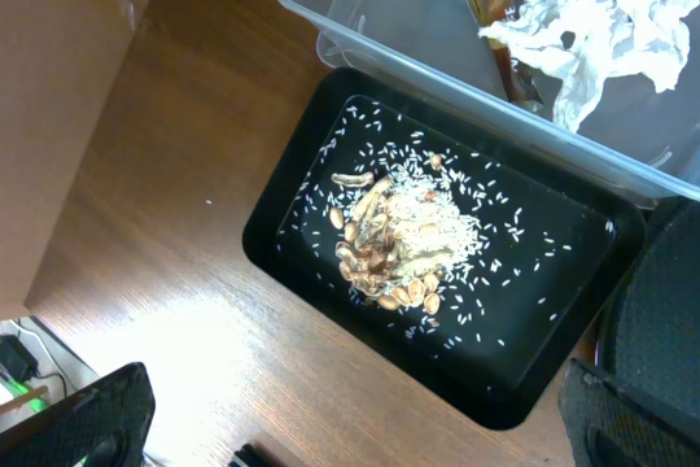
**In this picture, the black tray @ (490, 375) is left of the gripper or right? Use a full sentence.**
The lateral correction needed for the black tray @ (490, 375) is to the right.

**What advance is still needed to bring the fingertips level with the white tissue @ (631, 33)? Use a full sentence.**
The white tissue @ (631, 33) lies ahead of the gripper tips, along the gripper axis, by 9.4 inches.

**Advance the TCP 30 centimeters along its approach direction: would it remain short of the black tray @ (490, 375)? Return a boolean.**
False

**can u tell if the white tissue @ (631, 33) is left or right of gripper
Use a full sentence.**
From the hand's current position, the white tissue @ (631, 33) is to the right.

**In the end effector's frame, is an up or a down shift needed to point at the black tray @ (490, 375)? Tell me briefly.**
Shift down.

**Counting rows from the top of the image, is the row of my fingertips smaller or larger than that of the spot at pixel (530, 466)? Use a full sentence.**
The row number is smaller for the fingertips.

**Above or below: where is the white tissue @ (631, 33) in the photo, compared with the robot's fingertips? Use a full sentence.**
The white tissue @ (631, 33) appears above the robot's fingertips in the photo.

